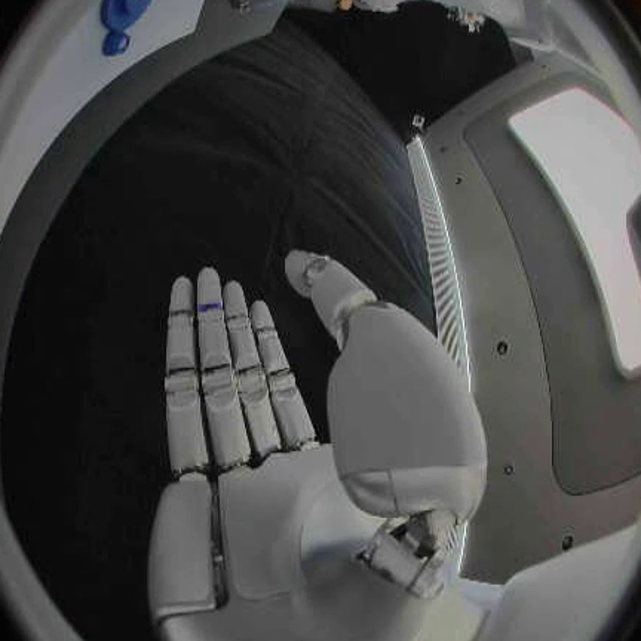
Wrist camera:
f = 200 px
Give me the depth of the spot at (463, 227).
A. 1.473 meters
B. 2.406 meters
A
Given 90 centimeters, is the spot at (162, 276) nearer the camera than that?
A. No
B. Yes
B
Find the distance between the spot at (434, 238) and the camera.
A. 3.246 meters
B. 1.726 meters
B
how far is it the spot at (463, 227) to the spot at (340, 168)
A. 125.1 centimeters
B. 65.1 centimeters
A
